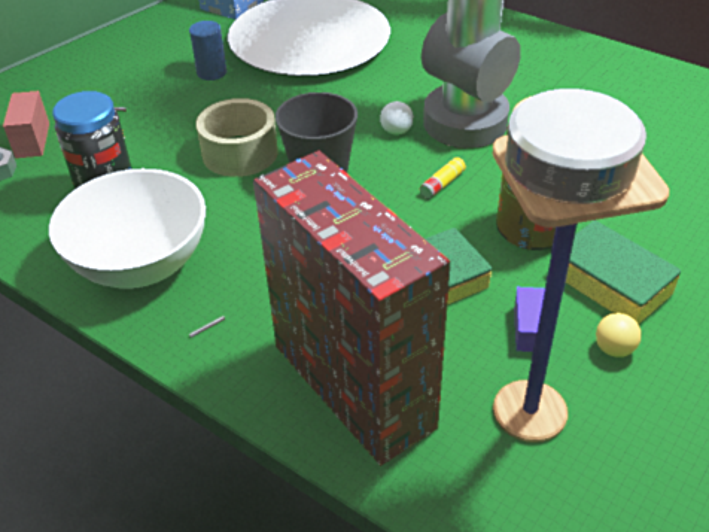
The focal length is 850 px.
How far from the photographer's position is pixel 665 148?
40.28 inches

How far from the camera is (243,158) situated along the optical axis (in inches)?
38.87

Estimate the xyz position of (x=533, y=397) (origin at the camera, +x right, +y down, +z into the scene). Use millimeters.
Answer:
(153, 112, 721)

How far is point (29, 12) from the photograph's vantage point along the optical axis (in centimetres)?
111.9

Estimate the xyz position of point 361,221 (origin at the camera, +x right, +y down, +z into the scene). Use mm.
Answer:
(5, -33, 631)

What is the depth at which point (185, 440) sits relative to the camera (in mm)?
1519

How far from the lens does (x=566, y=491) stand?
0.692 meters

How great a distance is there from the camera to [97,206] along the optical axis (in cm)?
91.2

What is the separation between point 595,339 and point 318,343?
279mm

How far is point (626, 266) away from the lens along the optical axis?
0.832 m

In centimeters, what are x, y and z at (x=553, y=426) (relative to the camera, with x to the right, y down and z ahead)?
(17.1, 13.8, 72.8)

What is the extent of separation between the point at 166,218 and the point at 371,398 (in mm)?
376

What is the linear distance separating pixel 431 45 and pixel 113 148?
0.379 meters

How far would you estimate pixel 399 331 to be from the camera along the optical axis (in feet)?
2.003

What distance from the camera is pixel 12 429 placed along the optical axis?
1.545 m

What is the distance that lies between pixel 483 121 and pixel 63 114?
0.476 meters
